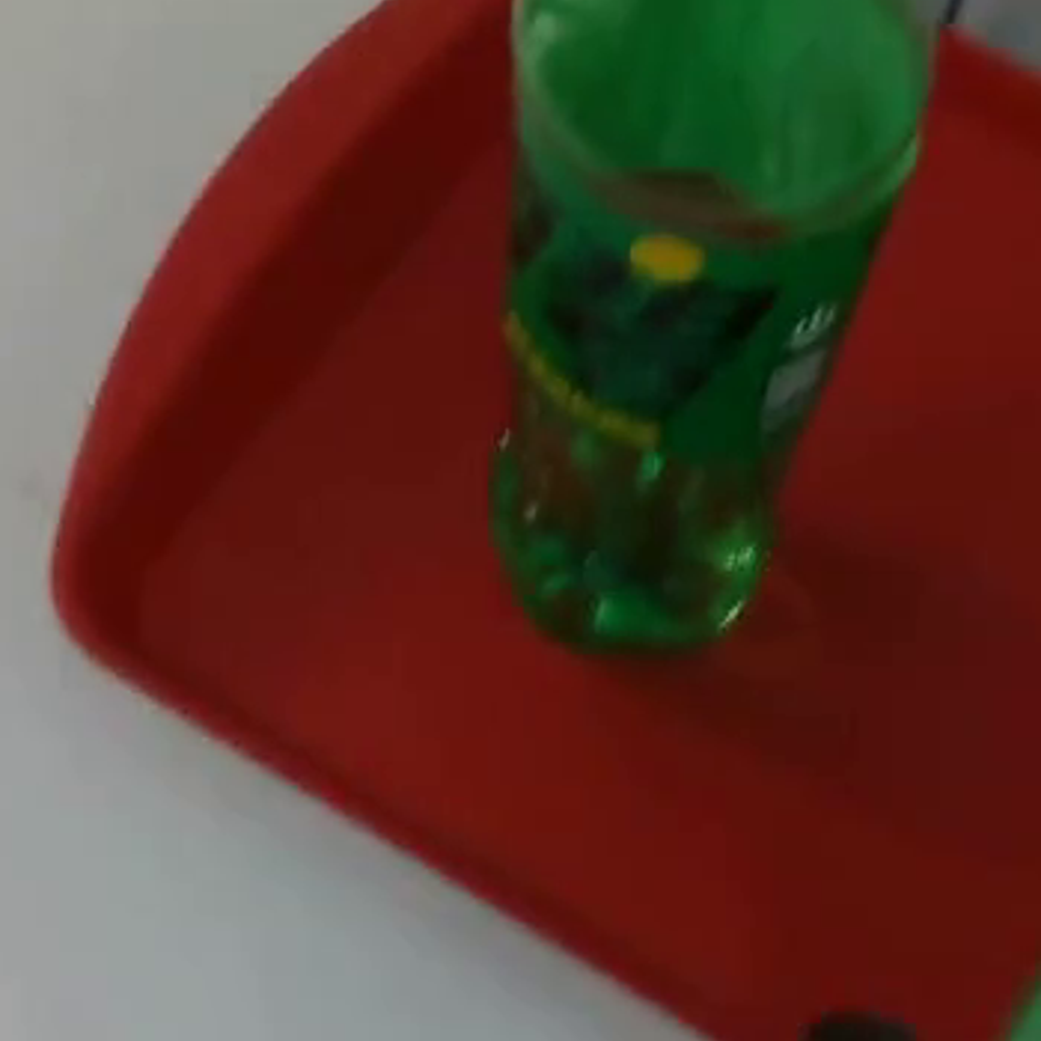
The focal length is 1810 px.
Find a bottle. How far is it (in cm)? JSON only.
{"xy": [721, 46], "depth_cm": 25.1}
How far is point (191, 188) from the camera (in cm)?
46.1
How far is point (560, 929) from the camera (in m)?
0.387
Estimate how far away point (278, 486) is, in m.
0.420
